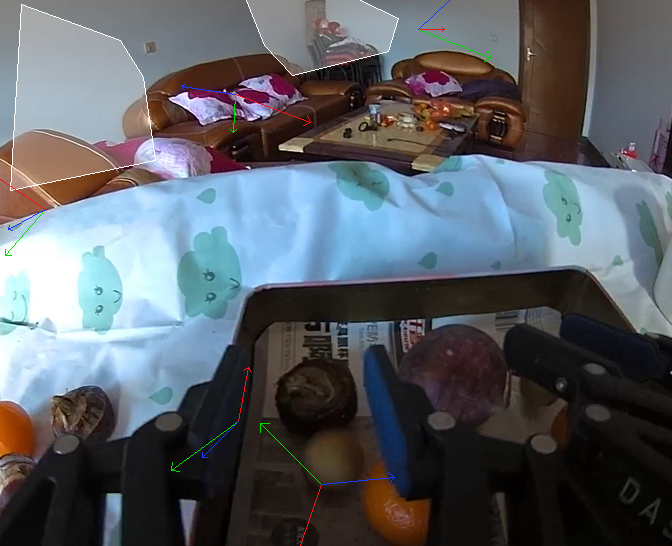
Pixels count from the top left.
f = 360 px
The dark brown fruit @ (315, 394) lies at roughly 149 mm from the camera.
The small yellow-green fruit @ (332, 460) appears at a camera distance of 129 mm.
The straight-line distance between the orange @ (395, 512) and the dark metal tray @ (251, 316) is 114 mm.
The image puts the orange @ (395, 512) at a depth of 98 mm.
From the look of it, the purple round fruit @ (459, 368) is 129 mm from the camera.
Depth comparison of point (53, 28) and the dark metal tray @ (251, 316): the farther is point (53, 28).
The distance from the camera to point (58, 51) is 1370 mm.
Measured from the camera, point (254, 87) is 2535 mm away.
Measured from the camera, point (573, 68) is 2893 mm away.
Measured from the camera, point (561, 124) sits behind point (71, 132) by 1652 mm.
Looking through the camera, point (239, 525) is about 115 mm away.
